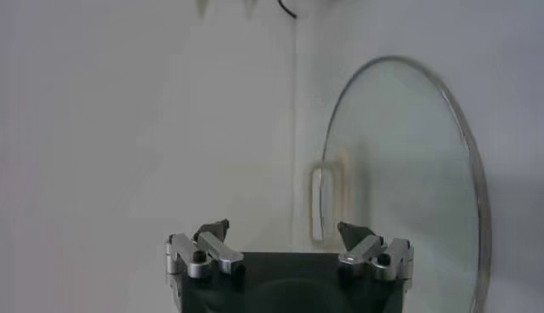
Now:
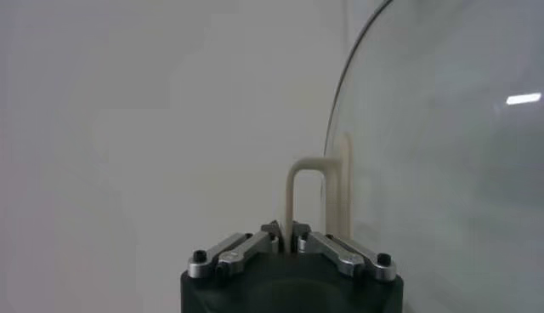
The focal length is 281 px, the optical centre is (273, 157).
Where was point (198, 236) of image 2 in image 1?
[143, 244]
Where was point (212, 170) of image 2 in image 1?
[162, 184]
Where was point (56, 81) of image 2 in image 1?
[16, 93]
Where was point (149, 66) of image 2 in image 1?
[109, 87]
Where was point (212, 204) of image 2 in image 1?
[158, 215]
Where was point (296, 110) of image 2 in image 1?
[241, 136]
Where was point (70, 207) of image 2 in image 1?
[18, 212]
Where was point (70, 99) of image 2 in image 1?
[28, 111]
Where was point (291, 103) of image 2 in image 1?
[237, 129]
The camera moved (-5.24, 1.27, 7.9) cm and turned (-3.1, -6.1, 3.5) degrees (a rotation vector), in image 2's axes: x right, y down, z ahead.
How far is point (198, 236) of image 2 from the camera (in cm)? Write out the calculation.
Match in image 1: (143, 244)
Lens distortion: small
Without the rotation = (143, 244) rotated by (3.1, 6.1, -3.5) degrees = (184, 231)
Disparity in x = 184 − 198 = -14 px
Pixels from centre = 184 − 273 = -89 px
Depth = (focal length × move right − pixels from centre × move ahead) / disparity = (281 × (-5.24) − (-89) × 7.9) / (-14) = (-1472.44 − (-703.1)) / (-14) = -769.34 / (-14) = 55.0 cm
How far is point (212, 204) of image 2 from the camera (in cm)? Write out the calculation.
Match in image 1: (158, 215)
Lens distortion: small
Without the rotation = (158, 215) rotated by (3.1, 6.1, -3.5) degrees = (196, 203)
Disparity in x = 196 − 212 = -16 px
Pixels from centre = 196 − 273 = -77 px
Depth = (focal length × move right − pixels from centre × move ahead) / disparity = (281 × (-5.24) − (-77) × 7.9) / (-16) = (-1472.44 − (-608.3)) / (-16) = -864.14 / (-16) = 54.0 cm
